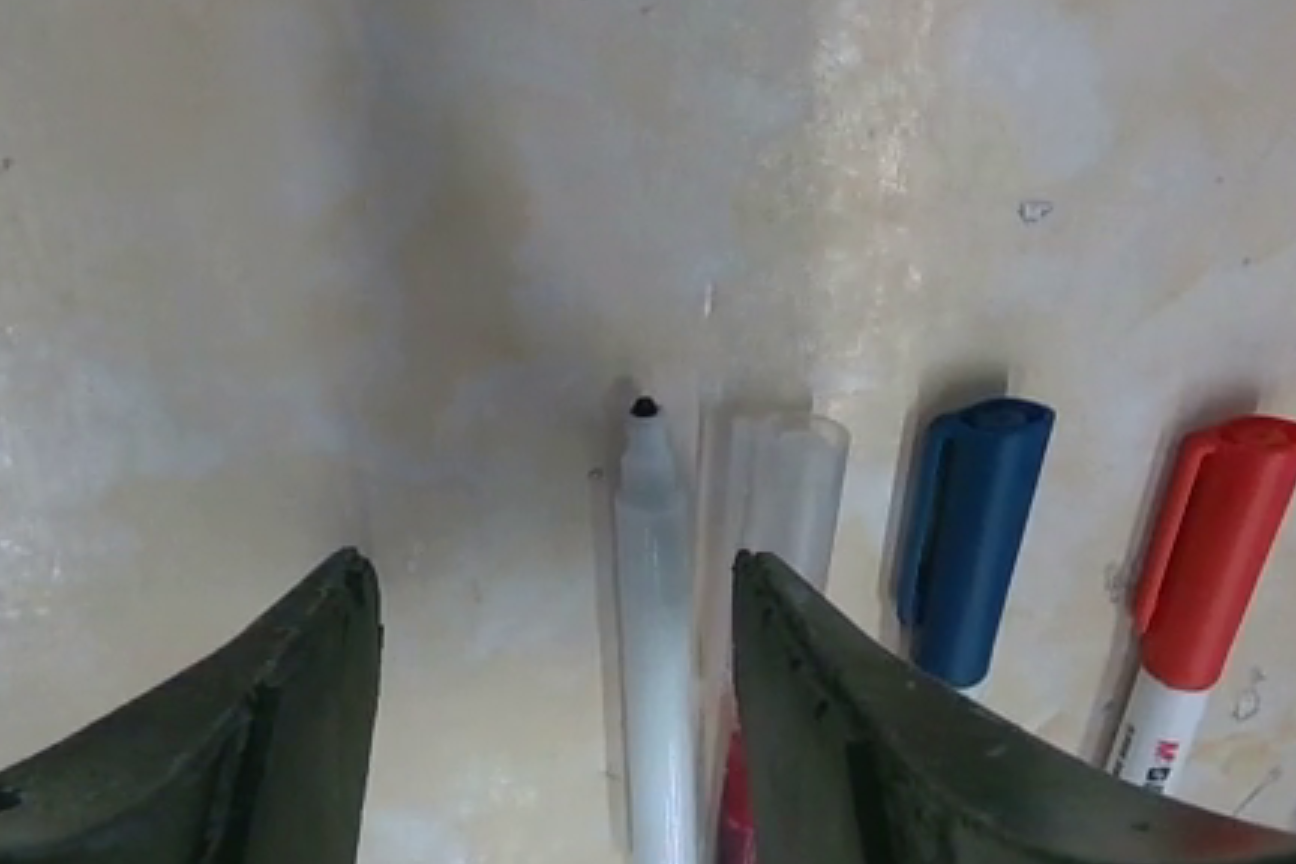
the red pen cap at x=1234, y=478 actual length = 4 centimeters
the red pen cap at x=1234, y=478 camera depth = 16 centimeters
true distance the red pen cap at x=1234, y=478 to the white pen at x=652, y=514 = 8 centimeters
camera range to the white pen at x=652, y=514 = 15 centimeters
